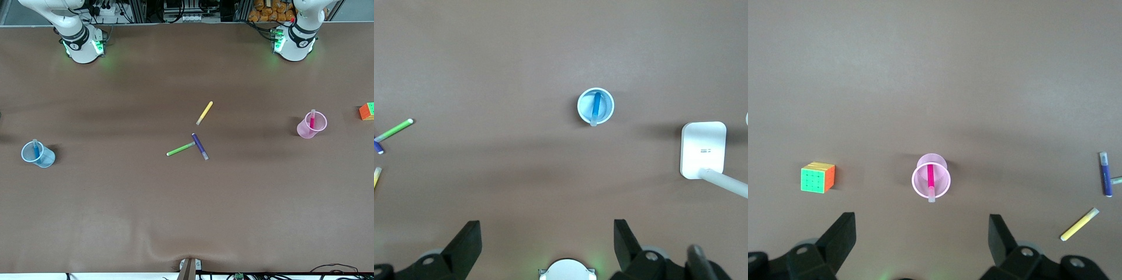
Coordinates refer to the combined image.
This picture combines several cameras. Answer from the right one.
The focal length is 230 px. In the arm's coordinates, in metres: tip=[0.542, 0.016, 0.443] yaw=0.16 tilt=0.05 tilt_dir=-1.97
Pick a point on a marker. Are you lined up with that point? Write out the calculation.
Marker: at (929, 177)
Spot straight below the gripper: (937, 144)
Offset right in the image ≈ -0.017 m
Offset up in the image ≈ -0.071 m
Image right, in the arm's axes = (cos(yaw), sin(yaw)) = (cos(0.16), sin(0.16)) = (0.987, 0.159)
Image up, in the arm's axes = (-sin(yaw), cos(yaw)) = (-0.159, 0.987)
Move = offset right * image right + offset up * image up = -0.017 * (0.987, 0.159) + (-0.071) * (-0.159, 0.987) = (-0.005, -0.073) m
Target = tip + move = (0.542, 0.016) + (-0.005, -0.073) = (0.537, -0.057) m
Distance to move = sqrt((-0.005)^2 + (-0.073)^2) = 0.073 m
Lined up (within 0.02 m)? 0.073 >= 0.02, so no
